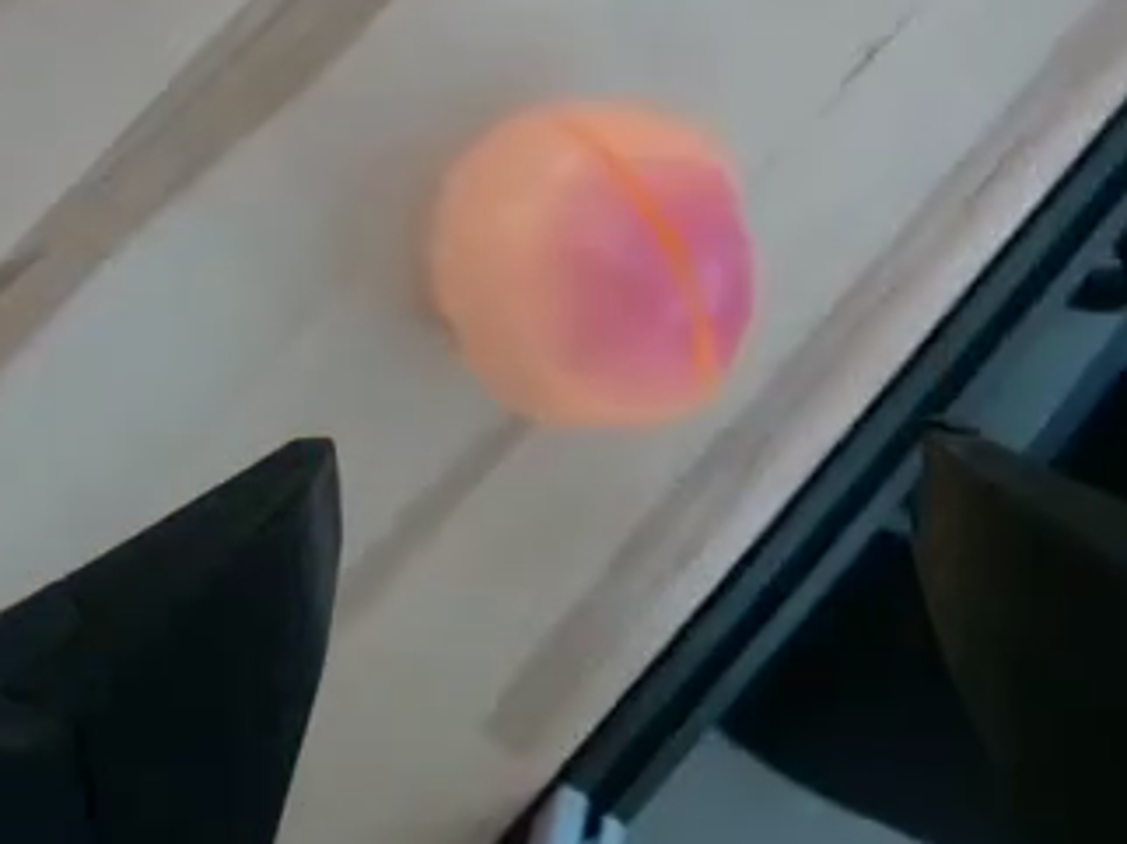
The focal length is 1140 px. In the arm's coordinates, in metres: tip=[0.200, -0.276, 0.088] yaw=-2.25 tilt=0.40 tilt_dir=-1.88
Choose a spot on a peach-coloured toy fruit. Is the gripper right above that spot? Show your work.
Peach-coloured toy fruit: at (586, 243)
Where the gripper would land: (369, 291)
Offset right in the image ≈ 0.025 m
Offset up in the image ≈ 0.012 m
Image right, in the arm's axes = (cos(yaw), sin(yaw)) = (cos(-2.25), sin(-2.25)) = (-0.628, -0.778)
Image up, in the arm's axes = (-sin(yaw), cos(yaw)) = (0.778, -0.628)
Move = offset right × image right + offset up × image up = 0.025 × (-0.628, -0.778) + 0.012 × (0.778, -0.628) = (-0.006, -0.027) m
New position = tip + move = (0.200, -0.276) + (-0.006, -0.027) = (0.194, -0.303) m
Distance to move = √((-0.006)² + (-0.027)²) = 0.028 m
Lined up (within 0.02 m)? 0.028 ≥ 0.02, so no
